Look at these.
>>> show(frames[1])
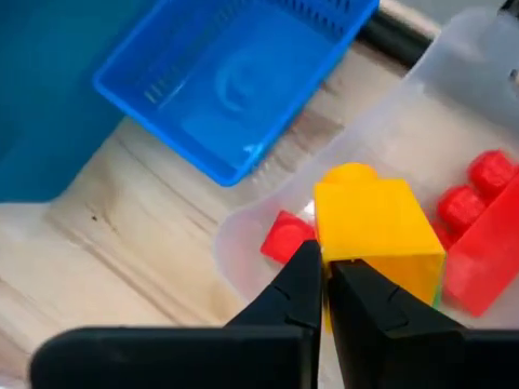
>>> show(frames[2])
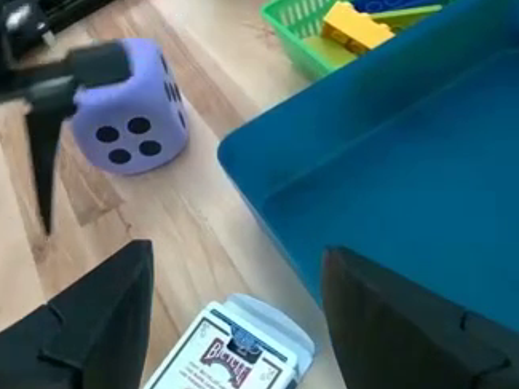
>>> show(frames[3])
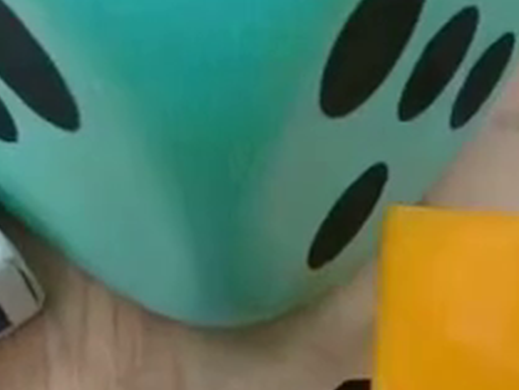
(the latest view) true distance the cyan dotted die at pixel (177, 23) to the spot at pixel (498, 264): 5 cm.
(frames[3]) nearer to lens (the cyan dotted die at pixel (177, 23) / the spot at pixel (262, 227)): The cyan dotted die at pixel (177, 23).
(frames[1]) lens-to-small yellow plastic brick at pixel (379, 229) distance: 10 cm.
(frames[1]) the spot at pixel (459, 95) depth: 22 cm.
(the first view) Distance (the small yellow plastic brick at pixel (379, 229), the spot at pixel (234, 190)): 17 cm.
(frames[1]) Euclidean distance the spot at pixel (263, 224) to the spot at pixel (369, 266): 16 cm.
